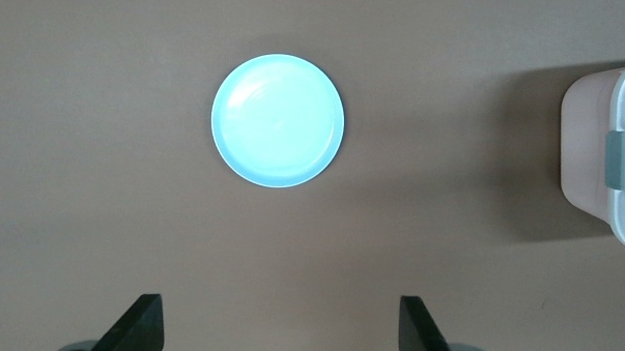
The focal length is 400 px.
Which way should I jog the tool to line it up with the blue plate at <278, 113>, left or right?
left
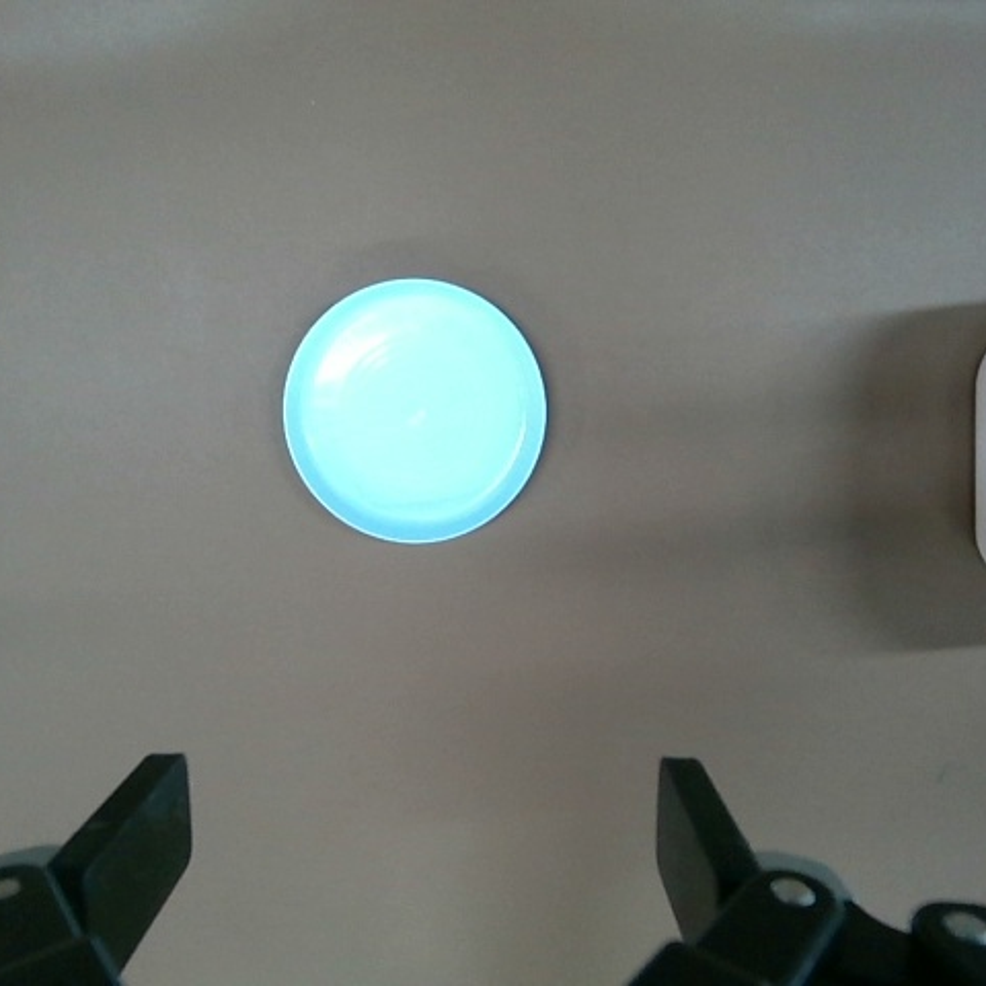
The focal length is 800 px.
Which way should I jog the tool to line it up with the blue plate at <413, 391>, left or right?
left
